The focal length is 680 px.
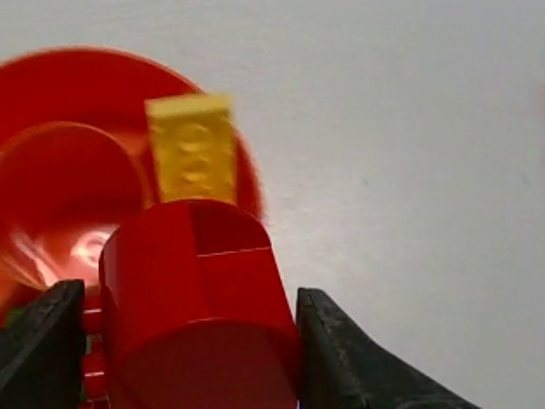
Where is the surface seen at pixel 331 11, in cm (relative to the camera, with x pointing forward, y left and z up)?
(40.6, -3.4, 11.3)

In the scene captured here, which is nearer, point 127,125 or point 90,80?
point 90,80

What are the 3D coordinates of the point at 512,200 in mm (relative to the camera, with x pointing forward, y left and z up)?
(389, -133, 2)

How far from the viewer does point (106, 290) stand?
5.32 inches

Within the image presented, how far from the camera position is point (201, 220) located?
0.136 meters

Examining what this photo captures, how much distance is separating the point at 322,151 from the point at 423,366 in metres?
0.127

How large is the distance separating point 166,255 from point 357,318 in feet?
0.807

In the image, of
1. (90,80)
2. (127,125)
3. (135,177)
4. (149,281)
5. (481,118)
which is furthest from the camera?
(481,118)

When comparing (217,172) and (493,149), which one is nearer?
(217,172)

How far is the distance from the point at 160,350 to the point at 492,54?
34.6cm

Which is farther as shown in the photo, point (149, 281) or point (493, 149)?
point (493, 149)

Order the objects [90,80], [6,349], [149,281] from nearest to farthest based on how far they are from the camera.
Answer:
[6,349], [149,281], [90,80]

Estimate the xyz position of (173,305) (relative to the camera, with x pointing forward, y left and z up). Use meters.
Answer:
(0.121, 0.018, -0.018)

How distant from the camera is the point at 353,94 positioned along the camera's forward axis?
1.292 feet

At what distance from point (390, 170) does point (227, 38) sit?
0.391 feet

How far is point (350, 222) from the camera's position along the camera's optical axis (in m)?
0.374

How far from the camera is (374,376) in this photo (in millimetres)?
94

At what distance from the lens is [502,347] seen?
367mm

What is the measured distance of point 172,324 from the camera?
11.8 cm

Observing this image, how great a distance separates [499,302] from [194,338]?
0.288m

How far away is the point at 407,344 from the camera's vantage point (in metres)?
0.361

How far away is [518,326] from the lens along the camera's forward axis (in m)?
0.371
